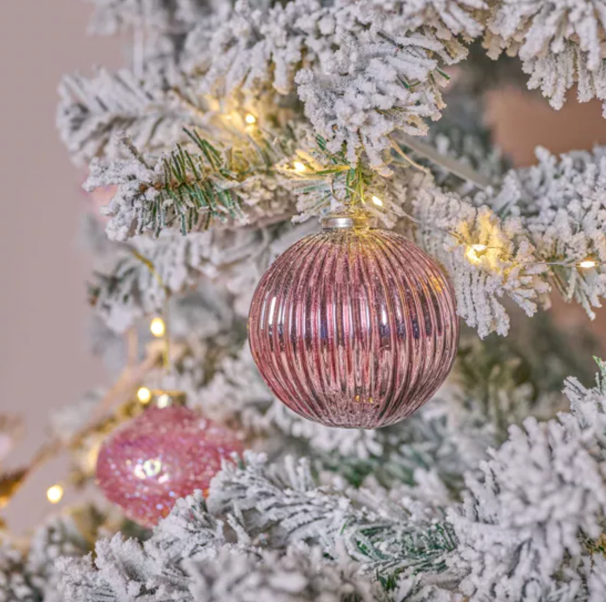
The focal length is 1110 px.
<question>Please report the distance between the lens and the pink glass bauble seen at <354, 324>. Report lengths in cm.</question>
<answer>42.2cm</answer>
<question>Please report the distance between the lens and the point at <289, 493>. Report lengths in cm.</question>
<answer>46.8cm</answer>
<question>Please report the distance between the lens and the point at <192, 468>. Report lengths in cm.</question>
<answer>49.9cm</answer>
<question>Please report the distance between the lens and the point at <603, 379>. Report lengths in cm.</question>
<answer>42.9cm</answer>
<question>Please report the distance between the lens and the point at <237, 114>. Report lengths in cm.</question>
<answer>50.3cm</answer>
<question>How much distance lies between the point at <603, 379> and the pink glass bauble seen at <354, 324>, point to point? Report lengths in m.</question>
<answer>0.099m</answer>
